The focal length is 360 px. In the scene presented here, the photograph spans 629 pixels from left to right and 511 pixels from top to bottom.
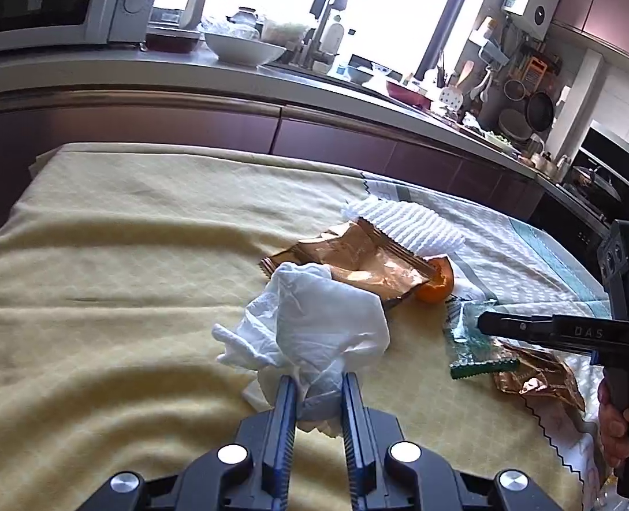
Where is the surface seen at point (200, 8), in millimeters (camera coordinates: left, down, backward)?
(292, -655, -728)

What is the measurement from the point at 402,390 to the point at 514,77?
85.37 inches

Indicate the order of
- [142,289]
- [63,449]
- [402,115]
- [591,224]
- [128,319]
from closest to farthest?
[63,449] → [128,319] → [142,289] → [402,115] → [591,224]

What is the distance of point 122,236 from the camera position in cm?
22.0

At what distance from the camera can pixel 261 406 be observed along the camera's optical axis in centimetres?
15.2

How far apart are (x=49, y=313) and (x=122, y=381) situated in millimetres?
64

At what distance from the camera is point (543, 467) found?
0.555ft

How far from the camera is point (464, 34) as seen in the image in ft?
4.651

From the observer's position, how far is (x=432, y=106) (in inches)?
46.29

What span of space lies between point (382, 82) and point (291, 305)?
1359 millimetres

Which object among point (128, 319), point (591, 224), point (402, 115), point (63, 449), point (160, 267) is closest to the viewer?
point (63, 449)

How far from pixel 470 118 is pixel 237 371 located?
60.55 inches

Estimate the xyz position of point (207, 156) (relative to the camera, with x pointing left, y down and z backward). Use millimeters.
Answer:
(118, -112, -373)

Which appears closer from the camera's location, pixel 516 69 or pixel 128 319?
pixel 128 319

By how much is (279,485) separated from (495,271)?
0.409 metres

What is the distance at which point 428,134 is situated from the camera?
0.877 m

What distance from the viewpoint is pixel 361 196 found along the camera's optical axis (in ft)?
1.427

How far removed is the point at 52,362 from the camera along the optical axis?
12.9cm

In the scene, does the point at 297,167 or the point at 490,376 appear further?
the point at 297,167

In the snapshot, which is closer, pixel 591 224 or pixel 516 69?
pixel 591 224

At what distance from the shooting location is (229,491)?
62mm

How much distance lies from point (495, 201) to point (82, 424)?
150.6 cm

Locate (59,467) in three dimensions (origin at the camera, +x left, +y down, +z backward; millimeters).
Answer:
(101, 79, -93)
